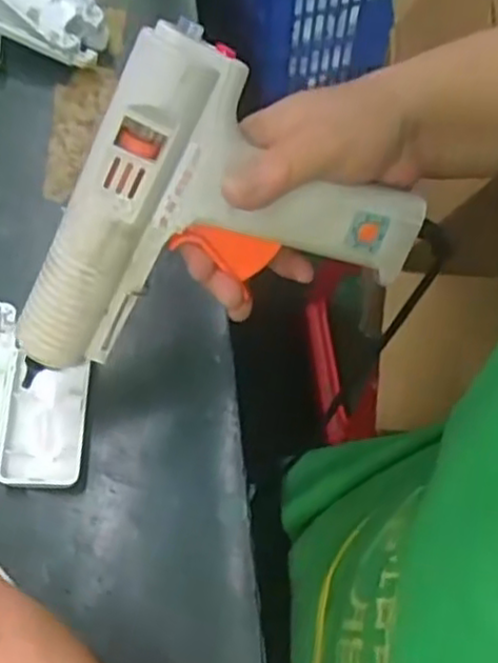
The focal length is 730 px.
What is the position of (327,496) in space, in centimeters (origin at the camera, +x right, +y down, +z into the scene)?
(5.6, 11.7, 52.1)

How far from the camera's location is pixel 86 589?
0.382 meters

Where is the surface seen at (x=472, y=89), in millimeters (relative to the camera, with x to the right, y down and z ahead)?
(107, -116, 366)

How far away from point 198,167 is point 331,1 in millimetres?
1038

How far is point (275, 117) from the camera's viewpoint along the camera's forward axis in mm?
359

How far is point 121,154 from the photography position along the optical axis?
334 millimetres

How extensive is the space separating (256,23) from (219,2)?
0.067m

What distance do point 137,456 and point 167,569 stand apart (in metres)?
0.067

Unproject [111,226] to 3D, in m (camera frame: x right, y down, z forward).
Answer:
(-0.065, -0.049, 0.343)

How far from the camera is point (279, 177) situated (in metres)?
0.331

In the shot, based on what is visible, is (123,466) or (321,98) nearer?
(321,98)

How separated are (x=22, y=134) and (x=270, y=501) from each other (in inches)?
13.35

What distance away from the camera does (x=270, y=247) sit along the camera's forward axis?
0.377 metres

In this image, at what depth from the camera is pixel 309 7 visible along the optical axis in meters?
1.255

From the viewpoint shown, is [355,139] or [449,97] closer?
[355,139]

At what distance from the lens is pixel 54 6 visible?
1.808ft

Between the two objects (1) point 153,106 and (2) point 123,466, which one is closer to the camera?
(1) point 153,106

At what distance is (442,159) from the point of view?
39.5cm

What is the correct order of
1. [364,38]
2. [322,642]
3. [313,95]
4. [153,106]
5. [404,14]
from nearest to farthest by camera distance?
[153,106], [313,95], [322,642], [404,14], [364,38]

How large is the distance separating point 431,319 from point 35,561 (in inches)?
14.24

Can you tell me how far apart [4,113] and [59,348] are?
0.239m

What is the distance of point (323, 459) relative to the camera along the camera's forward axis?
21.40 inches

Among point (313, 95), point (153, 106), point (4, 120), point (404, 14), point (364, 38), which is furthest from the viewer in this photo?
point (364, 38)
